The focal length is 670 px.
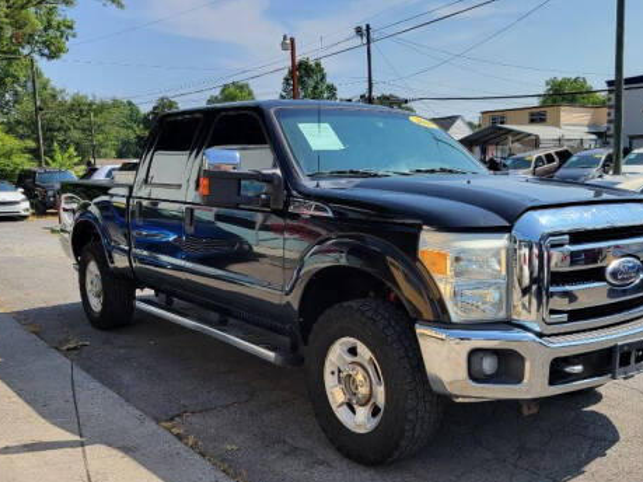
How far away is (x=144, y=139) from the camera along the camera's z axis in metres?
5.87

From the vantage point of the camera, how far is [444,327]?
9.98ft

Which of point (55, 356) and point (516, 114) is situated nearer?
point (55, 356)

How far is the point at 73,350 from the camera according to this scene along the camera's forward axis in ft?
19.7

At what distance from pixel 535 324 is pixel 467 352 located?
1.24 ft

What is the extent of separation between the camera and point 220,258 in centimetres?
461

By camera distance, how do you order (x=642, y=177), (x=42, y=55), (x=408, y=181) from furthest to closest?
(x=42, y=55) → (x=642, y=177) → (x=408, y=181)

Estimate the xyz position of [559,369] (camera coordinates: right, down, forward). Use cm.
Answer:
(113, 61, 310)

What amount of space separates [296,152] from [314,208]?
0.57m

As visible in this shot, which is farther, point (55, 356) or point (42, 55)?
point (42, 55)

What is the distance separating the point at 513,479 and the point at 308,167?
2.14 meters

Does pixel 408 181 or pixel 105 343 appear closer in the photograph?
pixel 408 181

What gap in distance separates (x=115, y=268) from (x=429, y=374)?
3.83 meters

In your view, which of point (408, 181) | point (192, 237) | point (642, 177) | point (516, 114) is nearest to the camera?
point (408, 181)

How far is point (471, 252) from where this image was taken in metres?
3.05

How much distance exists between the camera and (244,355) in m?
5.71

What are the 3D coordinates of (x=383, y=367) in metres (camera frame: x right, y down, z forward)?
(0.30, 0.63, 3.27)

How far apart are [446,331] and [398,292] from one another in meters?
0.33

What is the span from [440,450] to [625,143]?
116 feet

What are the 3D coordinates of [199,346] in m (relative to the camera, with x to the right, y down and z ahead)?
(-1.08, 0.94, 5.99)

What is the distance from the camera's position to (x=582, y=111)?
63148mm

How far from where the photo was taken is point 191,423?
426cm

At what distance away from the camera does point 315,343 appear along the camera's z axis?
12.1ft
